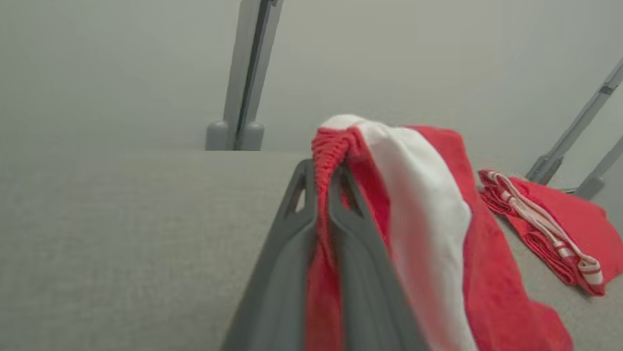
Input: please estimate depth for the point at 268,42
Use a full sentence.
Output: Relative to the camera, the point at 268,42 sits at a depth of 551 mm.
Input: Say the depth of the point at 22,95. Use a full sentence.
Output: The photo places the point at 22,95 at a depth of 484 mm.
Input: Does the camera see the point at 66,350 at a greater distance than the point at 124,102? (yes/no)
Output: No.
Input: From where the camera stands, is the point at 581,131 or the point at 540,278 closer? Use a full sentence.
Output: Of the point at 581,131 and the point at 540,278, the lower depth value goes to the point at 540,278.
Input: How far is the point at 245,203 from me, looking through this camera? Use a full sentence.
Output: From the viewpoint of this photo, the point at 245,203 is 297 mm away.
